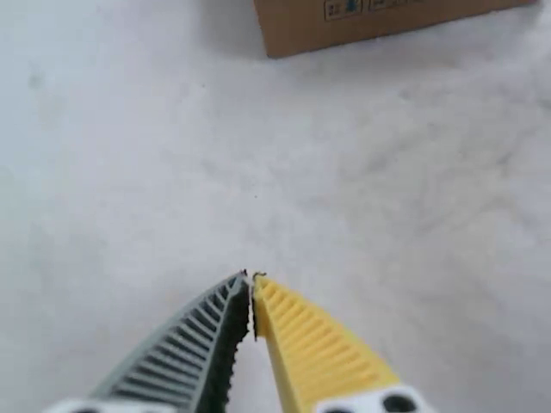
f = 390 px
distance camera the box seen at (369, 22)
around 21.1cm

What is the depth value of the point at (359, 228)?
around 18.0cm

is the point at (545, 48) closer than 9.3cm to the camera
Return a boolean.
false

distance from camera to the point at (513, 182)?
around 17.9cm

Give the depth of the point at (511, 231) relative to the camera.
around 17.0cm

I'd like the distance from the camera to the point at (316, 145).
around 20.1cm

What distance is the point at (199, 260) from the camera at?
around 18.4cm

Where along the depth axis is the point at (250, 126), counting from the camera?
around 21.2cm

